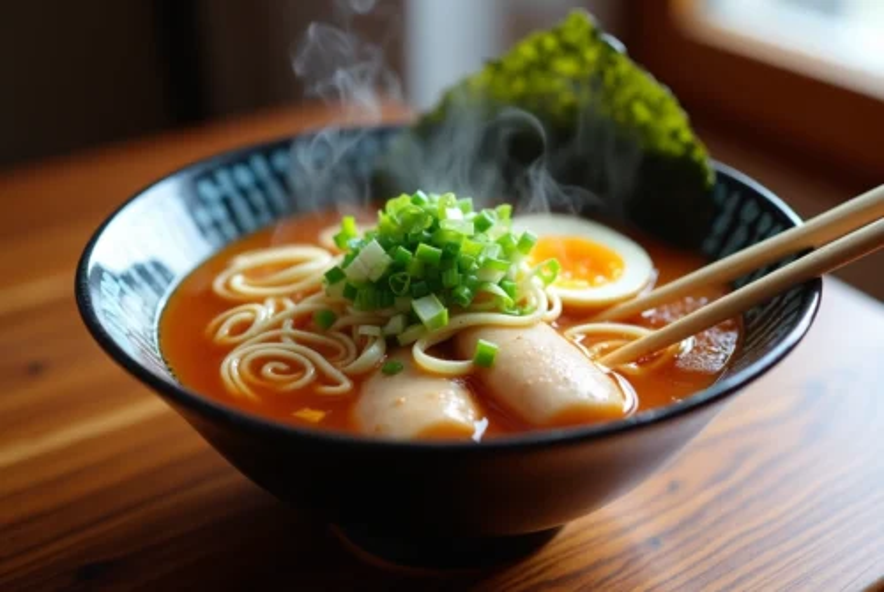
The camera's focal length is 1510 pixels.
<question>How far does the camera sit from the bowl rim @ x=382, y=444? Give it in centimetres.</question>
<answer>34.5 centimetres.</answer>
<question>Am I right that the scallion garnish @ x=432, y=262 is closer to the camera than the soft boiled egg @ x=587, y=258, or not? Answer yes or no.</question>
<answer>Yes.</answer>
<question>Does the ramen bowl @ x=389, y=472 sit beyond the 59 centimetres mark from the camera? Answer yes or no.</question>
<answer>No.</answer>
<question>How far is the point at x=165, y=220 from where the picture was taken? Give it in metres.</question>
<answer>0.488 metres.</answer>
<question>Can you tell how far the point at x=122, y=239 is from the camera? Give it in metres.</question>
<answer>0.459 metres.</answer>
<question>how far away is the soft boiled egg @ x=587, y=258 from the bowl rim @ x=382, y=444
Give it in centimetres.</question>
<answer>17.9 centimetres.</answer>
